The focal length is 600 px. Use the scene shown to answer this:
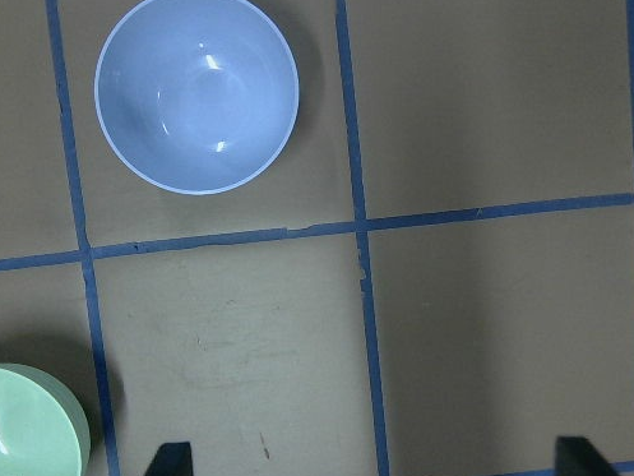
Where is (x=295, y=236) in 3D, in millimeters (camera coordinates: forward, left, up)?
(524, 19, 1)

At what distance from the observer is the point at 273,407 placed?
543 mm

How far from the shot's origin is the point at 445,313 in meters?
0.527

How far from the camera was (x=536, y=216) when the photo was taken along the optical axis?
1.676ft

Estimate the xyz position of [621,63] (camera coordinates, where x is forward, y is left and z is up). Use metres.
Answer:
(0.489, -0.253, 0.145)

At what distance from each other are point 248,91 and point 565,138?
0.271 m

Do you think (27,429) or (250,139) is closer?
(250,139)

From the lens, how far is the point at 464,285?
52.3cm

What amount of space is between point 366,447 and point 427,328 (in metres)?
0.124

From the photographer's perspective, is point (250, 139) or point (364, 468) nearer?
point (250, 139)

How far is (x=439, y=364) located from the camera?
20.99 inches

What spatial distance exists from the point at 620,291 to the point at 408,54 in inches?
10.94

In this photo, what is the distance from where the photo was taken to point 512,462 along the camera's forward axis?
54.5 centimetres

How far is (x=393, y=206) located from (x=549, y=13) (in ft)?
0.667

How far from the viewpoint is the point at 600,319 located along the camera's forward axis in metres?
0.523

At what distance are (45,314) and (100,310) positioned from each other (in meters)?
0.050

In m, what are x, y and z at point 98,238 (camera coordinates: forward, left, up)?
(0.530, 0.192, 0.000)

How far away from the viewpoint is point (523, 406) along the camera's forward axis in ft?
1.761

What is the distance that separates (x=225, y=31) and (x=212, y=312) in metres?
0.239

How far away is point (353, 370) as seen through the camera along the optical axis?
1.761 ft
